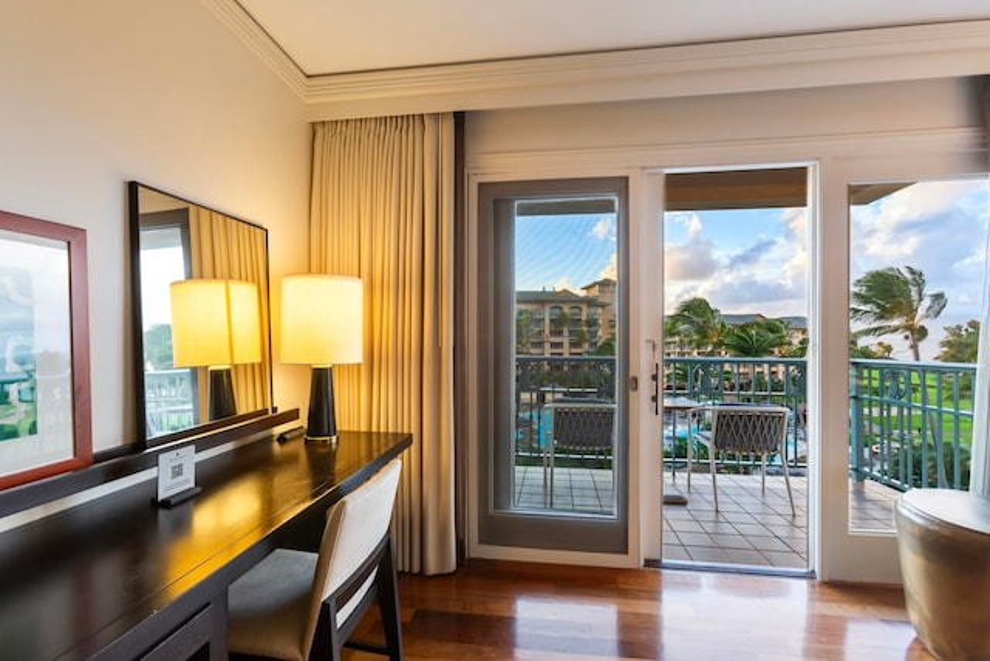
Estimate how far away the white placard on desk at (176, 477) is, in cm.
136.3
